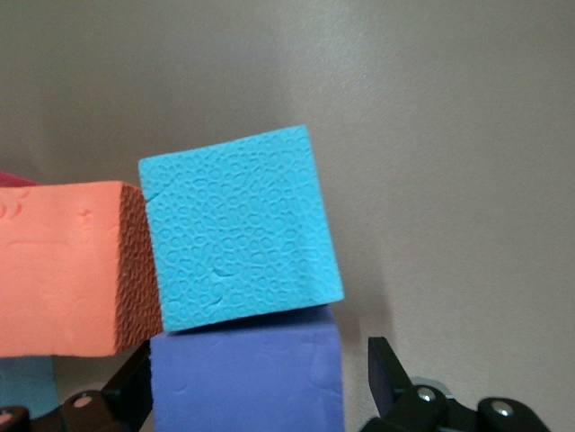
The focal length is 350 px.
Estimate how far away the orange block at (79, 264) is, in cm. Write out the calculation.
True span ≈ 5.7 cm
Edges: (79, 184), (80, 356)
Apparent span = √((80 − 79)² + (356 − 184)²) = 172 px
Distance = focal length × true span ÷ apparent span = 350 × 5.7 ÷ 172 = 11.6 cm
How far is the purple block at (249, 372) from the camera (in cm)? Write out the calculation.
True span ≈ 6.0 cm
Edges: (152, 377), (341, 368)
Apparent span = √((341 − 152)² + (377 − 368)²) = 189 px
Distance = focal length × true span ÷ apparent span = 350 × 6.0 ÷ 189 = 11.1 cm
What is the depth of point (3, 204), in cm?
11.9
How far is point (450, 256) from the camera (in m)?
0.171
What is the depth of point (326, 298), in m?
0.110
